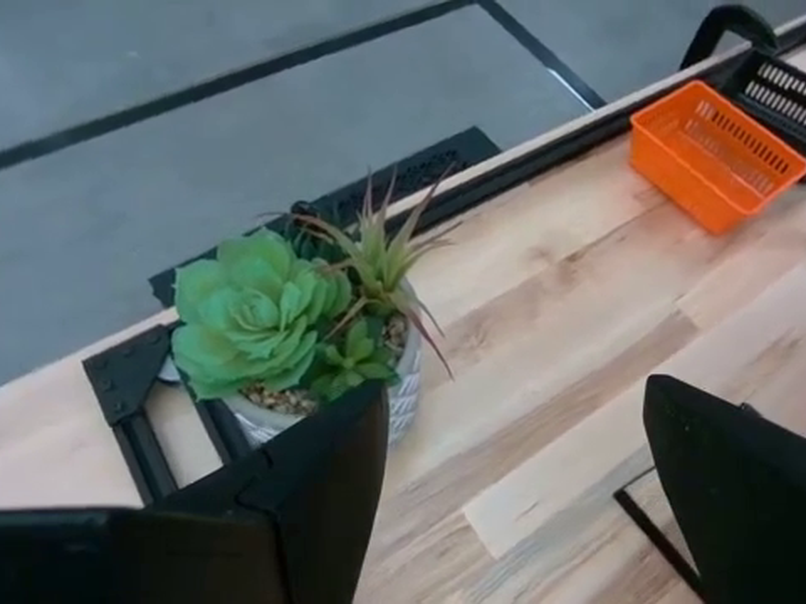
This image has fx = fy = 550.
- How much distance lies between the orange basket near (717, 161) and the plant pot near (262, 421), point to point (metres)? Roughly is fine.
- 0.53 metres
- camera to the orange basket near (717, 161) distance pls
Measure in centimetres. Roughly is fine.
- 59 centimetres
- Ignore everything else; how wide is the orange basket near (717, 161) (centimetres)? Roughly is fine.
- 15 centimetres
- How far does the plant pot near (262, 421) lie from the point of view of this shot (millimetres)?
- 306 millimetres
